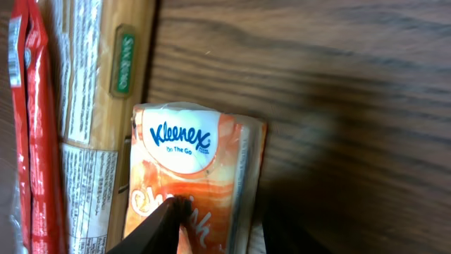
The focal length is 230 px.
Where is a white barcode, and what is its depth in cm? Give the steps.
Location: (15, 23)
Edges: (14, 18), (14, 86)
Apparent size = 86 - 18 = 68 px
Physical size: about 3.2 cm
Depth = focal length * physical size / apparent size = 230 * 3.2 / 68 = 10.8 cm
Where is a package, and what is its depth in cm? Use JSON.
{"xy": [198, 144], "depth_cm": 8.2}
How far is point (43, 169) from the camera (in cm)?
10.6
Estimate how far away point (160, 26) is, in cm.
12.0
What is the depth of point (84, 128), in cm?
10.8
